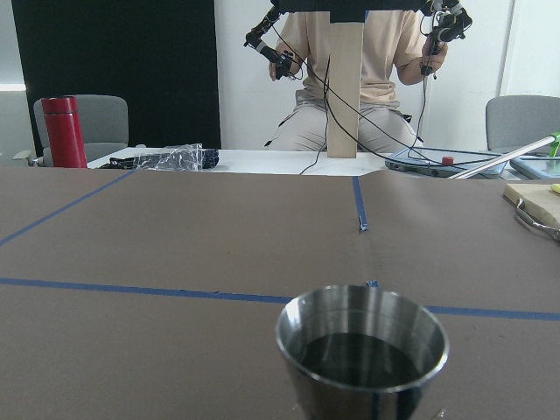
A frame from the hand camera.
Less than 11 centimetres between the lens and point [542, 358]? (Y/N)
N
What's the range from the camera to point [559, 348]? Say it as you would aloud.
twenty-eight centimetres
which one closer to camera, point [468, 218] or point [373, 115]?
point [468, 218]
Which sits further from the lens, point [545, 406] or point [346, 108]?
point [346, 108]
